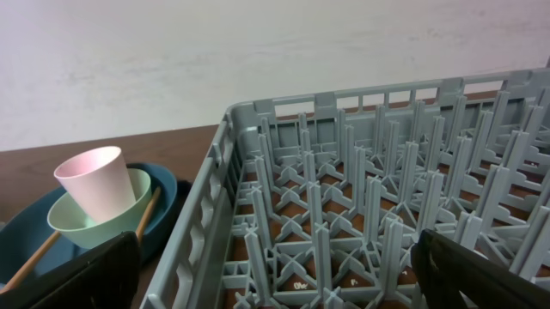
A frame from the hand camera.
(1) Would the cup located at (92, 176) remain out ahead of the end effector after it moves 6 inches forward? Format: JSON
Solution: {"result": true}
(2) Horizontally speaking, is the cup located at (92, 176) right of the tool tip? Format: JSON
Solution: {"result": false}
